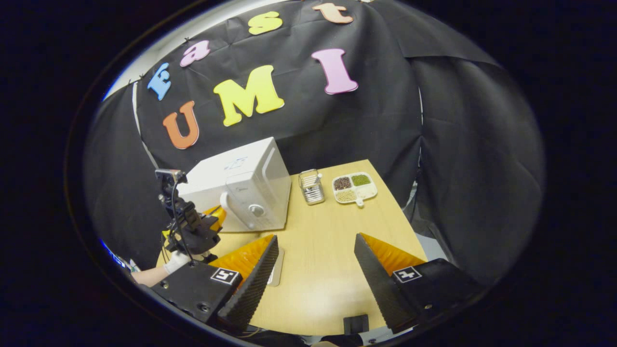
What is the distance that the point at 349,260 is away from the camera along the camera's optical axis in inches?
13.38

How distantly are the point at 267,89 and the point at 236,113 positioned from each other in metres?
0.221

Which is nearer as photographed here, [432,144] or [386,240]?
[386,240]

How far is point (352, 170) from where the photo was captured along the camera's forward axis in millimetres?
691

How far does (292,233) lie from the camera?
47.5 centimetres

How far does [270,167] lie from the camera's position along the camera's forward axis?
49.3 centimetres

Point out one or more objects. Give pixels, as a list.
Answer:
- clear holder [311,187]

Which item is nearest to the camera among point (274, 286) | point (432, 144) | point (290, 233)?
point (274, 286)

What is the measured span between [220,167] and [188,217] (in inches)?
11.64

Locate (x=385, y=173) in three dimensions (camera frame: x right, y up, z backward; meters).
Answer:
(0.466, 0.027, -0.887)

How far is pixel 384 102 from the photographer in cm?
63.5

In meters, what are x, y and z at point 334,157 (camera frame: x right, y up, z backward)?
(0.128, 0.124, -0.839)

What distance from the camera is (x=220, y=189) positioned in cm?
36.9

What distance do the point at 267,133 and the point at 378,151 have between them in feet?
2.039

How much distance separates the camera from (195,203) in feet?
1.333

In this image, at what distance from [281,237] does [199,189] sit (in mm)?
316

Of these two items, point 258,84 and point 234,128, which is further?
point 234,128

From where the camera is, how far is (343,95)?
63.8 centimetres
